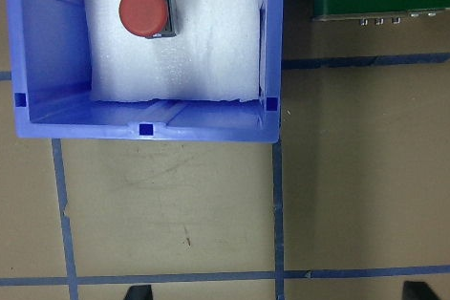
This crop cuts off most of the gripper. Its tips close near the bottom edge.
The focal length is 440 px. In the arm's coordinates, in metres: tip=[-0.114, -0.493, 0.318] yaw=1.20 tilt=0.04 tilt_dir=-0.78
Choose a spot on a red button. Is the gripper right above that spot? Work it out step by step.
Red button: at (143, 12)
Spot straight below the gripper: (258, 147)
Offset right in the picture ≈ -0.090 m
Offset up in the picture ≈ 0.129 m
Picture right, in the arm's axes = (cos(yaw), sin(yaw)) = (cos(1.20), sin(1.20)) = (0.362, 0.932)
Picture up, in the arm's axes = (-sin(yaw), cos(yaw)) = (-0.932, 0.362)
Move = offset right × picture right + offset up × picture up = -0.090 × (0.362, 0.932) + 0.129 × (-0.932, 0.362) = (-0.153, -0.037) m
Goal = tip + move = (-0.114, -0.493) + (-0.153, -0.037) = (-0.267, -0.530) m
Length of the move = √((-0.153)² + (-0.037)²) = 0.157 m
Lined up (within 0.02 m)? 0.157 ≥ 0.02, so no
